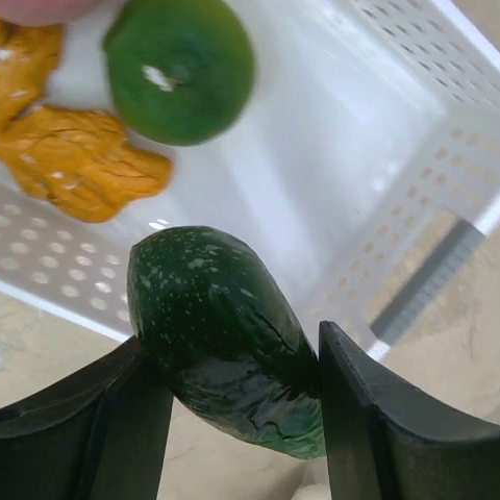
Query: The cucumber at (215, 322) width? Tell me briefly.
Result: Roughly 4 cm.
